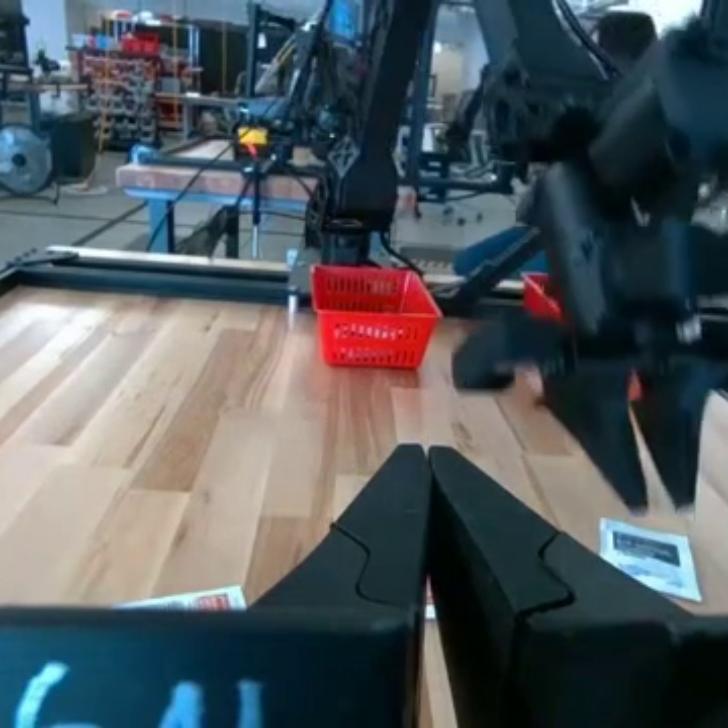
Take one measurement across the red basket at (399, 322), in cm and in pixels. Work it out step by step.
True size: about 10.6 cm
Opposite edges: (318, 315), (435, 320)
Size in pixels = sqrt((435 - 318)^2 + (320 - 315)^2) = 117 px
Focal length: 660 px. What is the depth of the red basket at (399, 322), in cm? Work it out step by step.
Depth = focal length * true size / size in pixels = 660 * 10.6 / 117 = 59.8 cm
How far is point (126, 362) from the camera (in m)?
0.58
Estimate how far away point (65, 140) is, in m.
4.00
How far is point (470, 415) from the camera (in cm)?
54.0
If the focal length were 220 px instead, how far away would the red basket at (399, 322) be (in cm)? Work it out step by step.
Depth = focal length * true size / size in pixels = 220 * 10.6 / 117 = 19.9 cm
